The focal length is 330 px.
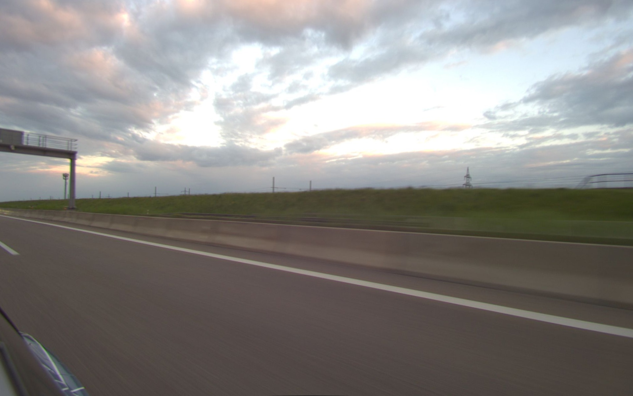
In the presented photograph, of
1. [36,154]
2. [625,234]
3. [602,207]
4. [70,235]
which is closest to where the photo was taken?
[625,234]

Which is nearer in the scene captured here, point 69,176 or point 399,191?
point 69,176

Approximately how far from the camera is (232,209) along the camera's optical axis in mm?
48748

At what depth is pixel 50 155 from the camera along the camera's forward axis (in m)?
27.0

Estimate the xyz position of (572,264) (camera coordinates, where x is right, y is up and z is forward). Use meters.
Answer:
(3.97, -1.00, 5.00)

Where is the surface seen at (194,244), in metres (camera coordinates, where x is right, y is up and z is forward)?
(-4.24, -1.65, 11.91)

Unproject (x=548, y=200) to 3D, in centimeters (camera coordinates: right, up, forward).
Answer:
(1759, -26, 2439)

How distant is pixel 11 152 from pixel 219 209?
2790 cm

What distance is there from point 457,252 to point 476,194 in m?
25.3

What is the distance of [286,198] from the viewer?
4492 centimetres

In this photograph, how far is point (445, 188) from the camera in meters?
32.3

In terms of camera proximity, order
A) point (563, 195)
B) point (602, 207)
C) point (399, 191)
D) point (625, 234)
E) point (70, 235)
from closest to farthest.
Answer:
point (625, 234)
point (70, 235)
point (602, 207)
point (563, 195)
point (399, 191)

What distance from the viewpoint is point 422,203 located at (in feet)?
101

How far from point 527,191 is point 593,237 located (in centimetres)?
2445

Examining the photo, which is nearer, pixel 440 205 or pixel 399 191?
pixel 440 205

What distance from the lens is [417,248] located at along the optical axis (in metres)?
6.61

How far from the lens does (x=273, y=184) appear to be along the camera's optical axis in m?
74.5

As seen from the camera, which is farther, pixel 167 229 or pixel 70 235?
pixel 70 235

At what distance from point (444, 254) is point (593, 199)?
946 inches

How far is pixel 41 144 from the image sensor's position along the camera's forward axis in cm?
2629

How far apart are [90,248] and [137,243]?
1.69m

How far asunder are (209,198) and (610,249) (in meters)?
58.2

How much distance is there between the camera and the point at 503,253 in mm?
5627
